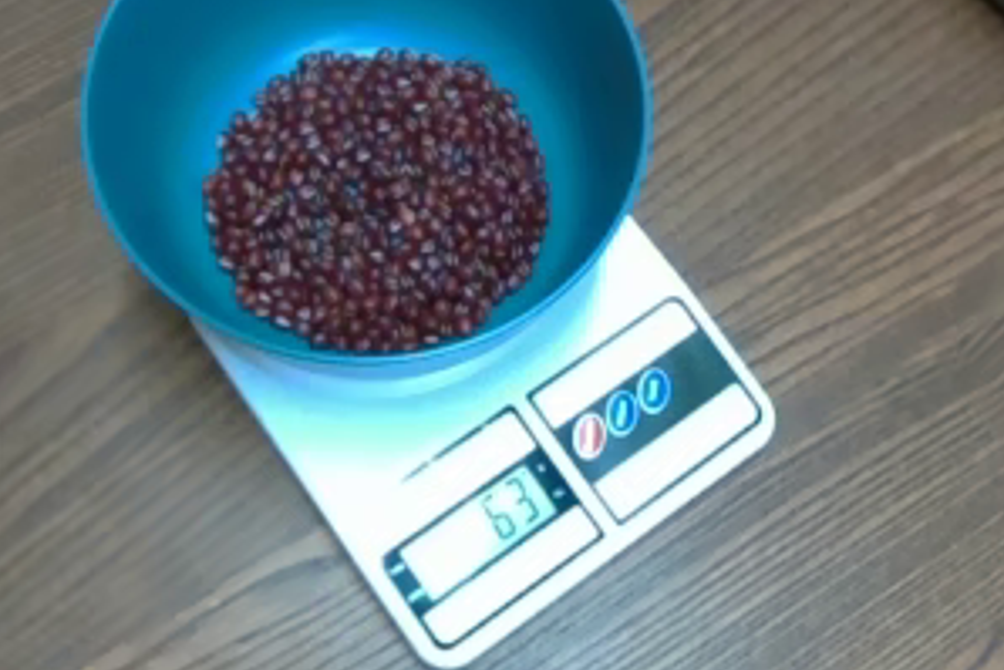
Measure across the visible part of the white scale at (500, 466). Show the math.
True span ~ 15.1 cm
Edge pixels: (320, 509), (669, 267)
Apparent span = sqrt((669 - 320)**2 + (509 - 267)**2) = 425 px
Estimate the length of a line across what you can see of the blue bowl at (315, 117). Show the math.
True span ~ 16.7 cm
Edge pixels: (82, 117), (648, 117)
Apparent span = 648 - 82 = 566 px
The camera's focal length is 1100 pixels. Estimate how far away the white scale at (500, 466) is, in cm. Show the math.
Distance from the camera = focal length * true span / apparent span = 1100 * 15.1 / 425 = 39.1 cm
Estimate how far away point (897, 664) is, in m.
0.383
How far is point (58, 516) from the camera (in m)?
0.380
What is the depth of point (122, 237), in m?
0.302
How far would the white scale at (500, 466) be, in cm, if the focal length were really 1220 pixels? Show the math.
Distance from the camera = focal length * true span / apparent span = 1220 * 15.1 / 425 = 43.3 cm
